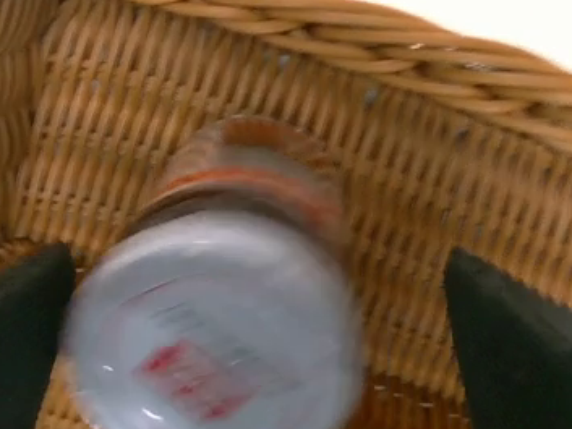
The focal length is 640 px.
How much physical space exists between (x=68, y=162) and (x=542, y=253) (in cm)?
16.9

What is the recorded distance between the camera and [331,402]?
13.7 centimetres

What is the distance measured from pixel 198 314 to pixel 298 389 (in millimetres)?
27

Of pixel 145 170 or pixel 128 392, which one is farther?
pixel 145 170

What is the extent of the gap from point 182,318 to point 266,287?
0.019 meters

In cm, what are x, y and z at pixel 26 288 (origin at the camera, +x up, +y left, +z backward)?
(-1.5, 5.1, -12.5)

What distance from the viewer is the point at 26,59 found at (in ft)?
0.657

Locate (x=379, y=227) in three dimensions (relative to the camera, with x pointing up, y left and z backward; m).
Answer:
(-0.004, -0.032, -0.221)

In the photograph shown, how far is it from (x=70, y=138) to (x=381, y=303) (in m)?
0.126

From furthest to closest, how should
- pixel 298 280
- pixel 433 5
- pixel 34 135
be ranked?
pixel 34 135, pixel 433 5, pixel 298 280

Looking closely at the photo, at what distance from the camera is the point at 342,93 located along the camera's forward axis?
20.4 cm

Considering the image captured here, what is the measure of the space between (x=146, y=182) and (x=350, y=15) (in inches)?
4.31

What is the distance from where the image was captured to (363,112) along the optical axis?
0.206 m

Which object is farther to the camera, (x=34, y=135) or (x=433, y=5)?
(x=34, y=135)

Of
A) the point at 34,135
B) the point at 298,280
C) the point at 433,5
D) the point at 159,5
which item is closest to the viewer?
the point at 298,280

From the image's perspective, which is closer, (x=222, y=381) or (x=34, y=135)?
(x=222, y=381)

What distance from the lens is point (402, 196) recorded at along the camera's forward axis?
0.705ft

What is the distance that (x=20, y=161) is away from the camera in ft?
0.726

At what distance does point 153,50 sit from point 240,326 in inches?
4.42

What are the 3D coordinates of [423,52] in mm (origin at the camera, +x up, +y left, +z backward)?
(38, -32, -146)

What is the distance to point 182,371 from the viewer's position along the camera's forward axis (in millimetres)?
136

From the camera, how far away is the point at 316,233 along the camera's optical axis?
14.6 centimetres

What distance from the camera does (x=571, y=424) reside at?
0.084 m
